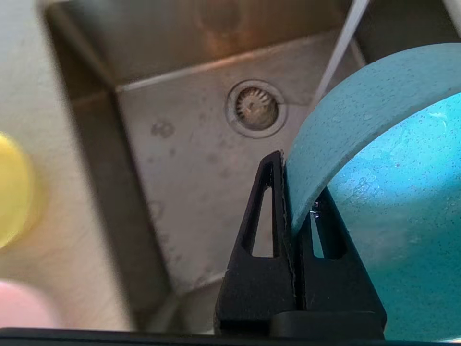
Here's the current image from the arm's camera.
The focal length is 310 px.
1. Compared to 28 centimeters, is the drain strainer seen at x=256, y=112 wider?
no
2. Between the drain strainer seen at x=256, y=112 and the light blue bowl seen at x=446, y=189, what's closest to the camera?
the light blue bowl
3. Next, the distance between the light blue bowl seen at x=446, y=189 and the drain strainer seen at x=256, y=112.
491 millimeters
